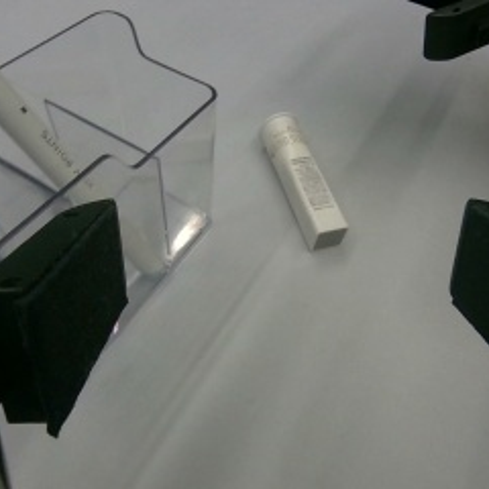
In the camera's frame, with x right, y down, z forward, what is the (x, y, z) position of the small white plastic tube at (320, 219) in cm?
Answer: (3.3, -1.4, 23.9)
